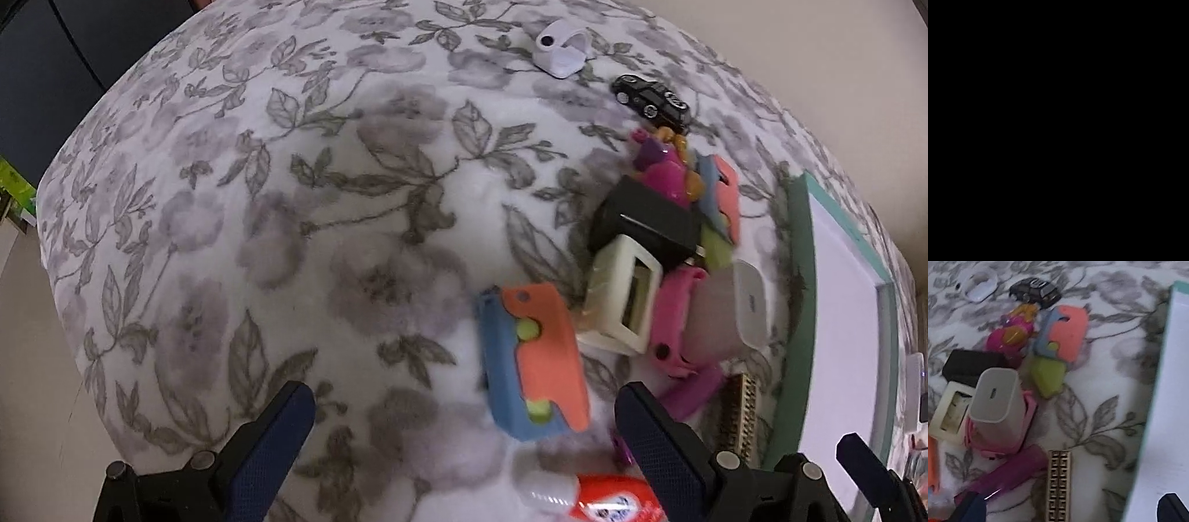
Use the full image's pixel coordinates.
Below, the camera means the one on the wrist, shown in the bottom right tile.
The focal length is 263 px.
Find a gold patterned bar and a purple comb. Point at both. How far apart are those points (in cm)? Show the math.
Gold patterned bar: at (1058, 507), depth ≈ 16.4 cm
Purple comb: at (1005, 477), depth ≈ 18.8 cm
Gap across the image ≈ 4.3 cm
Depth gap = 18.8 - 16.4 = 2.4 cm
Distance = √(gap across the image² + depth gap²) = √(4.3² + 2.4²) = 4.9 cm
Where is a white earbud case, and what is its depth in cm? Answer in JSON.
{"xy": [979, 287], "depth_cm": 31.6}
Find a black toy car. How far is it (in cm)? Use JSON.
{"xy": [1037, 290], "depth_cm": 26.7}
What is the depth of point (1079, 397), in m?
0.22
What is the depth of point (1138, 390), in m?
0.22
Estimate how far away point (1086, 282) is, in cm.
29.9
